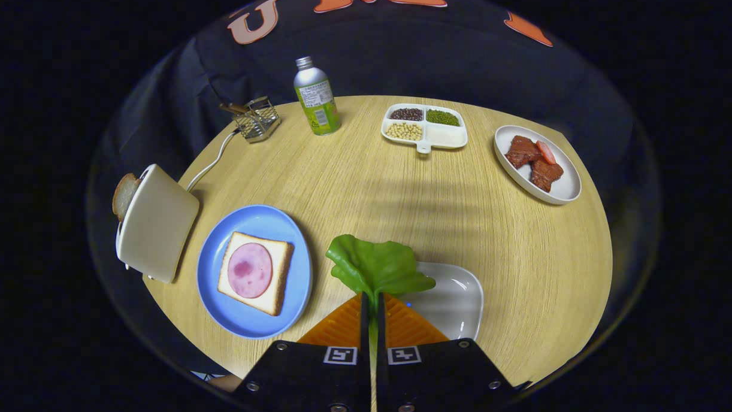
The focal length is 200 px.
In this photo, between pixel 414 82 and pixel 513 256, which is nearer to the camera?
pixel 513 256

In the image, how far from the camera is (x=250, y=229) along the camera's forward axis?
256 millimetres

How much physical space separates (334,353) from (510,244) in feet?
0.804

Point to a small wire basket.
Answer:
(257,120)

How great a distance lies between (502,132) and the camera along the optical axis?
0.921 ft

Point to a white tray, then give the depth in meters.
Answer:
[457,300], 0.168 meters

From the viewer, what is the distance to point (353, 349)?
2.43 inches

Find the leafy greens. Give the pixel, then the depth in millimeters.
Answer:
(375, 267), 155 millimeters

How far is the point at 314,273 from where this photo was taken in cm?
22.3

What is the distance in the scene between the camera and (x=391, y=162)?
30.6 centimetres

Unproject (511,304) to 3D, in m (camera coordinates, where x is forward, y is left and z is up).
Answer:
(0.155, -0.172, -0.132)

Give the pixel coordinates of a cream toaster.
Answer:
(155, 223)

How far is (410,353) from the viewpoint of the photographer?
0.188 ft

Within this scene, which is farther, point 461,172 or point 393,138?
point 393,138

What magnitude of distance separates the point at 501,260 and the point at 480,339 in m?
0.115

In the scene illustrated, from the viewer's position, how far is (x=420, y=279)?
0.152 metres

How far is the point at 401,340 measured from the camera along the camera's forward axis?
0.243 feet

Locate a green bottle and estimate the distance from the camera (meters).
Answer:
(315, 96), 0.290 meters

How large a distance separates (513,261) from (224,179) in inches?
22.31

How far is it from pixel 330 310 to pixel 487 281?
18.8 centimetres

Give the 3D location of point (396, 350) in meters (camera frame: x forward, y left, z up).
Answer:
(0.061, -0.012, -0.070)

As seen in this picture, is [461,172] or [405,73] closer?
[461,172]

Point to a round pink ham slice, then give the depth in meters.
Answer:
(248, 270), 0.202 meters
